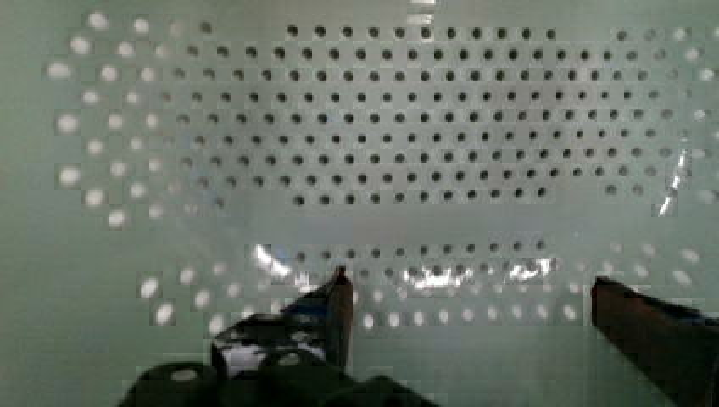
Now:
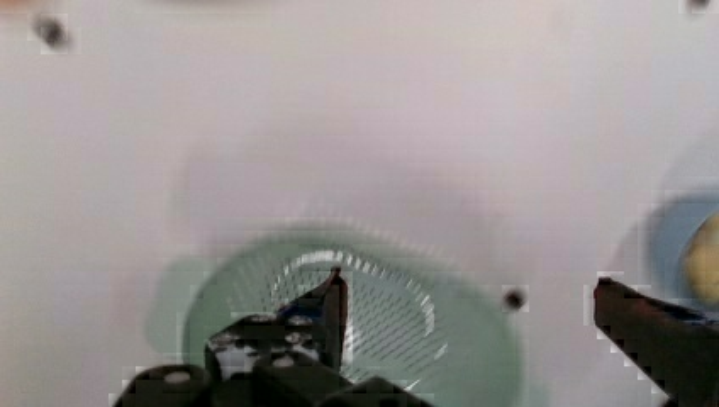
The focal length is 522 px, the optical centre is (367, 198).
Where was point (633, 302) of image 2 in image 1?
on the gripper
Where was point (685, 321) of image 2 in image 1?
on the gripper
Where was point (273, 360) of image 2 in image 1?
on the gripper
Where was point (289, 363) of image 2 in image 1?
on the gripper
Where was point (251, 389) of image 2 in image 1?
on the gripper
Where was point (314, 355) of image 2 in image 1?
on the gripper
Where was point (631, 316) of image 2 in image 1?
on the gripper
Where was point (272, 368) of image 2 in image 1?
on the gripper
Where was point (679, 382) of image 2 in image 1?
on the gripper
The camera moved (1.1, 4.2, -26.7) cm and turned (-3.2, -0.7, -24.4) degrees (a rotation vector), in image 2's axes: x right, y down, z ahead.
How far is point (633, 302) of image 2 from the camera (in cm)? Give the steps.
In image 1: it moves with the camera, so can't triangulate
Depth: about 15.0 cm
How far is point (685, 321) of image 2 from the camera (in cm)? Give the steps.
In image 1: it moves with the camera, so can't triangulate
Depth: about 12.8 cm
